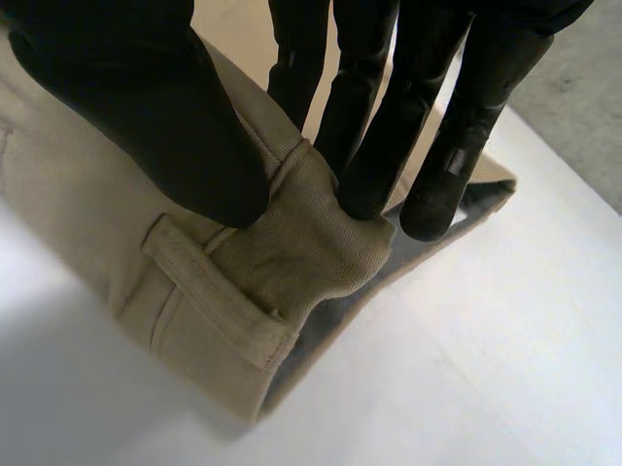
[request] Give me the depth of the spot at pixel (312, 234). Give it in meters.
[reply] 0.116 m
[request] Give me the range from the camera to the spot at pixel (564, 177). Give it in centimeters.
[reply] 53.9 cm
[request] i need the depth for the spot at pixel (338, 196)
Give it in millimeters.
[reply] 115 mm
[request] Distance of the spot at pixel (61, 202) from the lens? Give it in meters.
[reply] 0.136 m
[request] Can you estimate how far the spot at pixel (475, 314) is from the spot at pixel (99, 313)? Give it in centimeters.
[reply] 20.6 cm
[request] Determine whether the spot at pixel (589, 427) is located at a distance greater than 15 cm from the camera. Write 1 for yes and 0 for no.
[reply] 1
